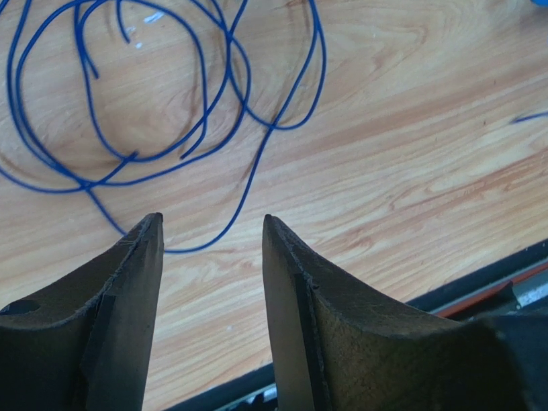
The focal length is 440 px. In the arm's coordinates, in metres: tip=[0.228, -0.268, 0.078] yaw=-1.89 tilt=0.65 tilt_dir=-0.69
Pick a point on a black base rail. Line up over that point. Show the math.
Black base rail: pixel (544, 269)
Spot straight below the gripper: (175, 173)
Offset right in the image ≈ 0.273 m
Offset up in the image ≈ -0.094 m
Image right, in the arm's axes = (cos(yaw), sin(yaw)) = (cos(-1.89), sin(-1.89)) = (-0.314, -0.949)
Image up, in the arm's axes = (-sin(yaw), cos(yaw)) = (0.949, -0.314)
Move = offset right × image right + offset up × image up = 0.273 × (-0.314, -0.949) + (-0.094) × (0.949, -0.314) = (-0.175, -0.230) m
Goal = tip + move = (0.228, -0.268) + (-0.175, -0.230) = (0.053, -0.498) m
Length of the move = √((-0.175)² + (-0.230)²) = 0.289 m
Already lined up (within 0.02 m)? 0.289 ≥ 0.02, so no
